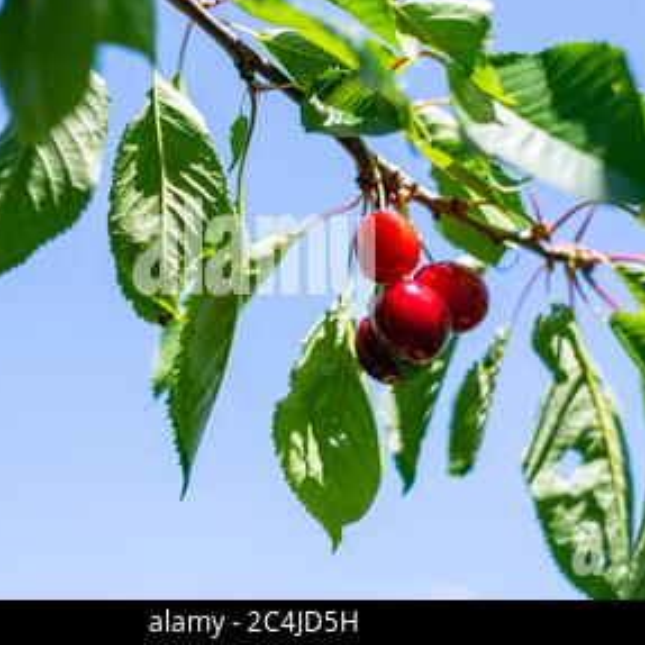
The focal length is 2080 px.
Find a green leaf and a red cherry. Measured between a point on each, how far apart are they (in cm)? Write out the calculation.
Green leaf: at (598, 470), depth: about 63.8 cm
Red cherry: at (412, 322), depth: about 56.0 cm
Difference in the image plane: about 7.9 cm
Depth difference = 63.8 - 56.0 = 7.8 cm
Straight-line distance = sqrt(difference in the image plane^2 + depth difference^2) = sqrt(7.9^2 + 7.8^2) = 11.1 cm
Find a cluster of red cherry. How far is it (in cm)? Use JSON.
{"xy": [410, 300], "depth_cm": 56.6}
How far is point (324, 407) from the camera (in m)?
0.557
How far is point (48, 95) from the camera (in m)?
0.287
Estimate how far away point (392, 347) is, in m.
0.559
